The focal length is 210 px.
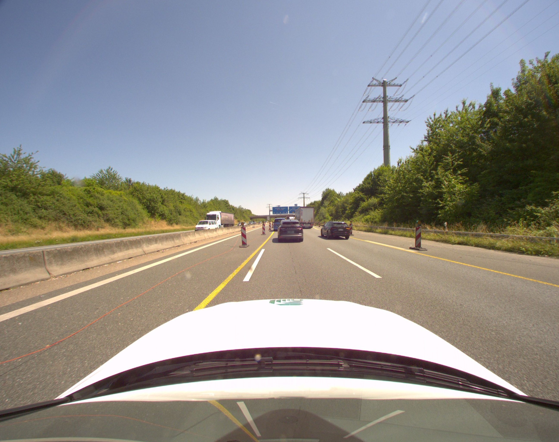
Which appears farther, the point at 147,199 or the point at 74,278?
the point at 147,199

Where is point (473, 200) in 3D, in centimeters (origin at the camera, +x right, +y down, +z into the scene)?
(1553, -157, 1704)

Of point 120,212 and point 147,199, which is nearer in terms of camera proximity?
point 120,212

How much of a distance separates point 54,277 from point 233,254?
18.6 ft

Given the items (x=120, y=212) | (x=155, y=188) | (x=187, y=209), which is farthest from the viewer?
(x=187, y=209)

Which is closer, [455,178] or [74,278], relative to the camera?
[74,278]

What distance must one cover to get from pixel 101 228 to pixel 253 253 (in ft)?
110

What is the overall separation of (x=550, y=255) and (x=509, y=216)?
5.70m

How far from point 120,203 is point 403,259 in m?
47.5

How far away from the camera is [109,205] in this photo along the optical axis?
1416 inches

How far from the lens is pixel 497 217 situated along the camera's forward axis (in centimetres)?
1432

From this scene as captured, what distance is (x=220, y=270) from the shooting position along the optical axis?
6593 mm

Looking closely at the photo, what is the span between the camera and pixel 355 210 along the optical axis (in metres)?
45.1

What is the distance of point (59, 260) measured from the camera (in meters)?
6.22

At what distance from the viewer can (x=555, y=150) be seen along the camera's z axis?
43.5 ft

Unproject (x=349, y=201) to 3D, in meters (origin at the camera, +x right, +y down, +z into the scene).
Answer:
(16.53, -4.51, 52.67)

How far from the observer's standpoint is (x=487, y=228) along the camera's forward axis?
1259 cm

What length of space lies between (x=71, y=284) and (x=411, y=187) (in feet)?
98.9

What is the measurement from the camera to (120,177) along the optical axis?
4886 centimetres

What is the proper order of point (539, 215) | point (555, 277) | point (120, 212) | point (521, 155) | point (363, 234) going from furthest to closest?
point (120, 212) → point (363, 234) → point (521, 155) → point (539, 215) → point (555, 277)

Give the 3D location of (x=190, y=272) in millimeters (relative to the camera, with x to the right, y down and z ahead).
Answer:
(-2821, 1566, 6320)

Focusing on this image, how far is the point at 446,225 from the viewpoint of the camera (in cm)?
1485

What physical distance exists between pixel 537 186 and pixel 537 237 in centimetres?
696
